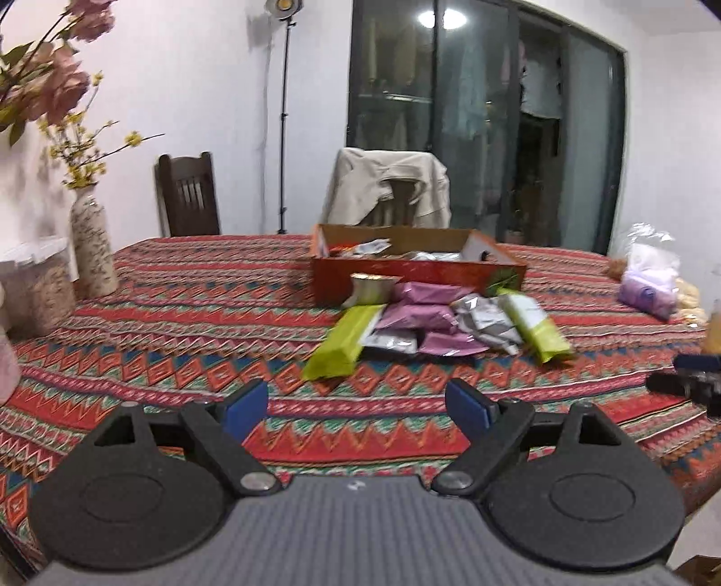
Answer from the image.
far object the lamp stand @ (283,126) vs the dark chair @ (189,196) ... lamp stand
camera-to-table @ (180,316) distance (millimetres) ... 412
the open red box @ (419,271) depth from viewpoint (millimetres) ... 453
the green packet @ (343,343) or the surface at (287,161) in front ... green packet @ (343,343)
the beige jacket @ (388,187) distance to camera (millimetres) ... 1396
